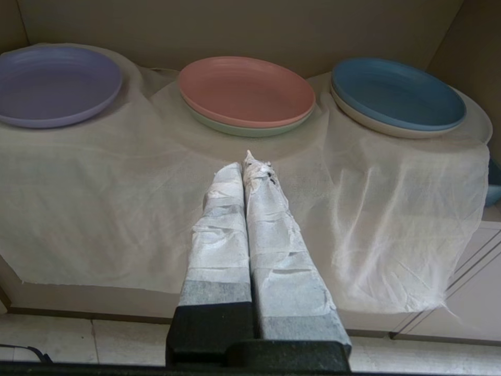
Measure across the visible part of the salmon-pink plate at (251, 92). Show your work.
Real size ~ 18.8 cm
Edge pixels: (179, 85), (314, 99)
Apparent size = sqrt((314 - 179)**2 + (99 - 85)**2) = 136 px
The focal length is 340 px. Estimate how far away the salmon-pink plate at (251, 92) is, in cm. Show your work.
Distance = focal length * real size / apparent size = 340 * 18.8 / 136 = 47.0 cm
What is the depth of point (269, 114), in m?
0.47
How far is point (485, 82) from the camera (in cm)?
51.9
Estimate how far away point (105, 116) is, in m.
0.45
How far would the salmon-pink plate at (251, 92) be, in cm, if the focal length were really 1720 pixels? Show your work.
Distance = focal length * real size / apparent size = 1720 * 18.8 / 136 = 237.8 cm
